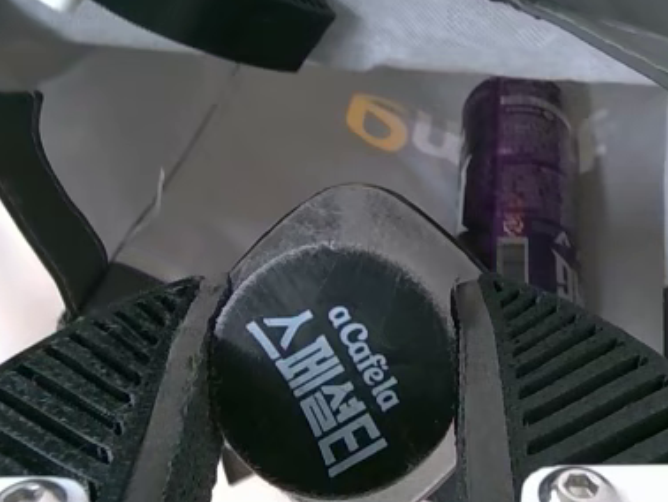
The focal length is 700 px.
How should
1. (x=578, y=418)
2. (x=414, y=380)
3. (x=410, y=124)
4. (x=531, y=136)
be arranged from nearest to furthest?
(x=578, y=418) → (x=414, y=380) → (x=531, y=136) → (x=410, y=124)

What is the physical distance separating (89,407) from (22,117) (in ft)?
0.519

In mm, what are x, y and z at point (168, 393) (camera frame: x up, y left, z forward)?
(-18, 21, 89)

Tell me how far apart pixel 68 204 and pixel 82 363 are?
0.493 feet

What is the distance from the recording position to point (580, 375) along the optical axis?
0.282 feet

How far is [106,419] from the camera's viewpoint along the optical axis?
0.085m

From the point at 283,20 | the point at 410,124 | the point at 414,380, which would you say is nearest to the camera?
the point at 414,380

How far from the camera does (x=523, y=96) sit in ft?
1.087

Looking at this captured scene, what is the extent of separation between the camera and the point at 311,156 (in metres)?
0.370

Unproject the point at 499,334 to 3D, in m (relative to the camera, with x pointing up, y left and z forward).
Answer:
(-0.012, -0.024, 0.097)

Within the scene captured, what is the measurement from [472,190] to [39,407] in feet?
0.829

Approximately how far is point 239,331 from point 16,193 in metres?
0.142

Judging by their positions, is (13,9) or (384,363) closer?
(384,363)

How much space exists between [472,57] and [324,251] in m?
0.125

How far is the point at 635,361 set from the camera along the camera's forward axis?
8.8 centimetres

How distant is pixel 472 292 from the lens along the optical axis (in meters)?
0.109

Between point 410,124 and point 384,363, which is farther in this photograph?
point 410,124

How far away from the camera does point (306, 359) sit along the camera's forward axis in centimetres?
10.3

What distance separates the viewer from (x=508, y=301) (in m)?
0.108

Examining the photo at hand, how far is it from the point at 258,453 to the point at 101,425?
1.09 inches

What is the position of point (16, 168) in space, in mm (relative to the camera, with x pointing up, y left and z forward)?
(25, 95, 217)

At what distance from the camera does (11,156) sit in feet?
0.706

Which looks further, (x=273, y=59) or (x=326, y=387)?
(x=273, y=59)
